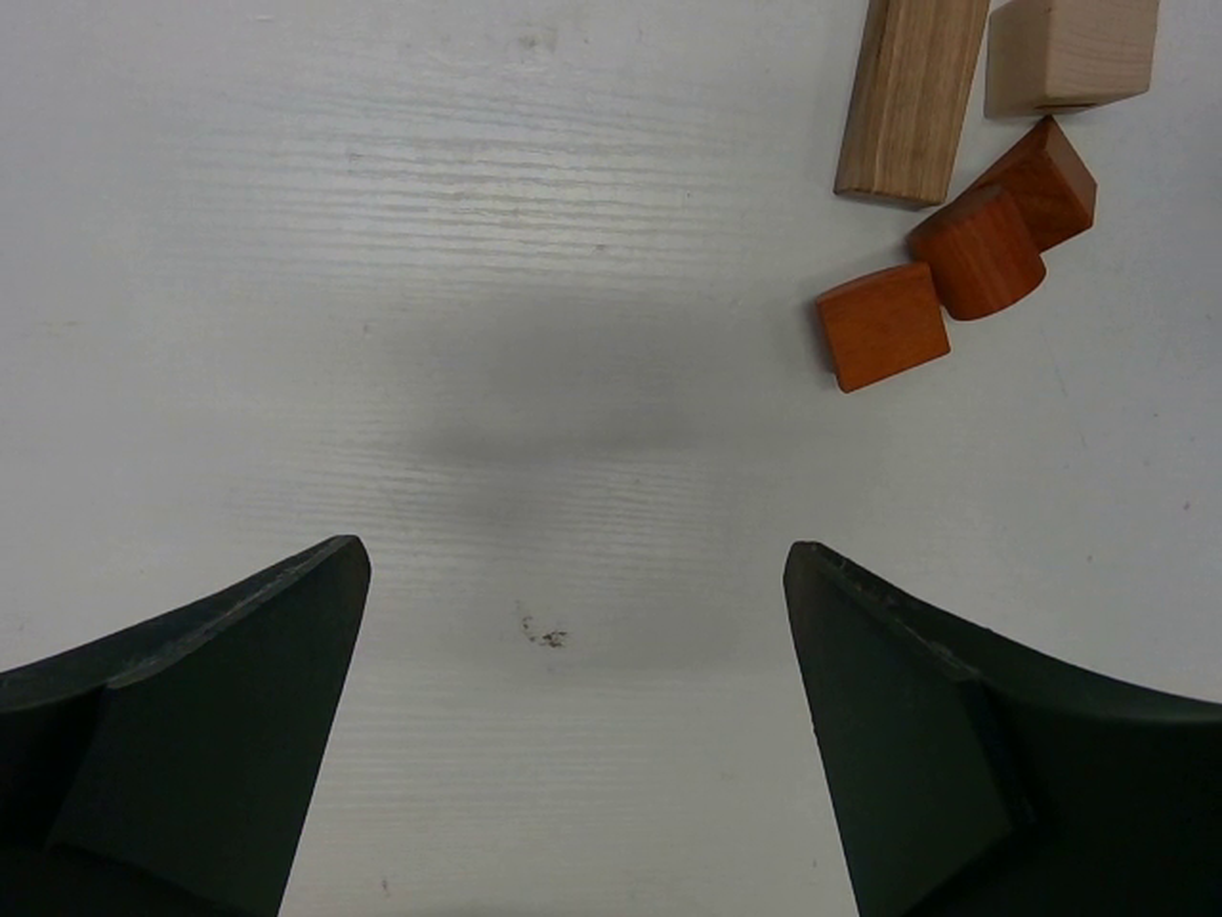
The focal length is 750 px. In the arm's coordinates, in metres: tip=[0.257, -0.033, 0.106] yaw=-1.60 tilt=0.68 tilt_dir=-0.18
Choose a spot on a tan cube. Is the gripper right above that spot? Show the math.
Tan cube: pixel (1070, 48)
Where the gripper would land: (551, 462)
Error right in the image ≈ 0.138 m
Error up in the image ≈ 0.119 m
Image right, in the arm's axes = (cos(yaw), sin(yaw)) = (cos(-1.60), sin(-1.60)) = (-0.029, -1.000)
Image up, in the arm's axes = (-sin(yaw), cos(yaw)) = (1.000, -0.029)
Move = error right * image right + error up * image up = 0.138 * (-0.029, -1.000) + 0.119 * (1.000, -0.029) = (0.115, -0.141) m
New position = tip + move = (0.257, -0.033) + (0.115, -0.141) = (0.372, -0.174) m
Distance to move = sqrt(0.115^2 + (-0.141)^2) = 0.182 m
Lined up (within 0.02 m)? 0.182 >= 0.02, so no
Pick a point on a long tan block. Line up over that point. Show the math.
Long tan block: pixel (911, 94)
Where the gripper would land: (551, 462)
Error right in the image ≈ 0.102 m
Error up in the image ≈ 0.110 m
Image right, in the arm's axes = (cos(yaw), sin(yaw)) = (cos(-1.60), sin(-1.60)) = (-0.029, -1.000)
Image up, in the arm's axes = (-sin(yaw), cos(yaw)) = (1.000, -0.029)
Move = error right * image right + error up * image up = 0.102 * (-0.029, -1.000) + 0.110 * (1.000, -0.029) = (0.107, -0.105) m
New position = tip + move = (0.257, -0.033) + (0.107, -0.105) = (0.364, -0.138) m
Distance to move = sqrt(0.107^2 + (-0.105)^2) = 0.150 m
Already lined up (within 0.02 m)? 0.150 >= 0.02, so no
